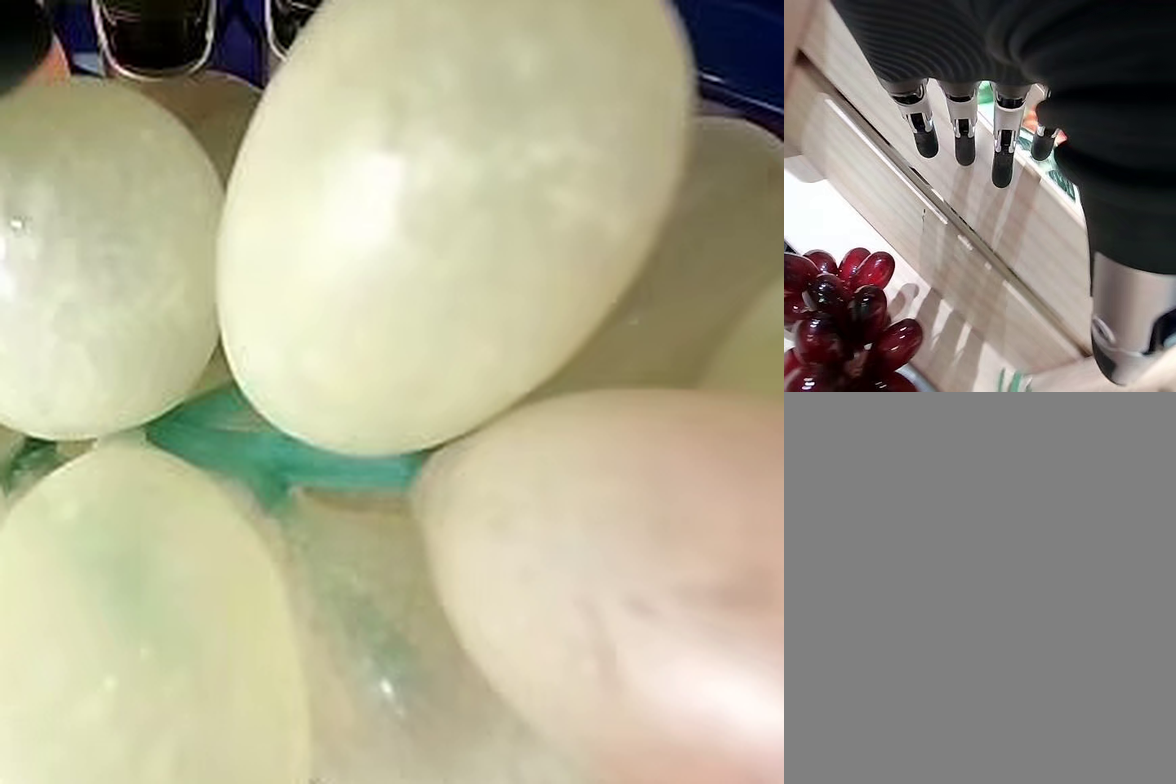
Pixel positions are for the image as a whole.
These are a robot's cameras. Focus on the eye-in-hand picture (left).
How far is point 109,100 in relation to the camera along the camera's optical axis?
2.94 inches

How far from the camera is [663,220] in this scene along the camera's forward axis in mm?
72

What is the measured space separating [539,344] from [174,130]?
38 millimetres

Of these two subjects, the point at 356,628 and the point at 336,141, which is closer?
the point at 336,141

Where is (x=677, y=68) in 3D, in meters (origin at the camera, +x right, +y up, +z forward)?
(0.020, 0.023, 0.068)

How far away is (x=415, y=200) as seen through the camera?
0.064 meters

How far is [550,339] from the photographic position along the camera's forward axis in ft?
0.238

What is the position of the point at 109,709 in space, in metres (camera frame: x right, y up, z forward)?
(-0.025, -0.029, 0.072)

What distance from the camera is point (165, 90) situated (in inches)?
4.38

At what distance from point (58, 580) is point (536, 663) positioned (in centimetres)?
4.4

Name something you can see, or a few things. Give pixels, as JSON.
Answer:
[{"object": "grapes", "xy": [298, 444]}]

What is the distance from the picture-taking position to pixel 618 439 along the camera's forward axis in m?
0.071

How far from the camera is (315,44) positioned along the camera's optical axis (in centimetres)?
6.8

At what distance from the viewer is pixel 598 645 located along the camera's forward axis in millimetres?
67

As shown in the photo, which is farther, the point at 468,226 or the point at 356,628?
the point at 356,628

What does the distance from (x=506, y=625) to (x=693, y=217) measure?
44mm

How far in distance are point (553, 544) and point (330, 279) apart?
0.027 metres
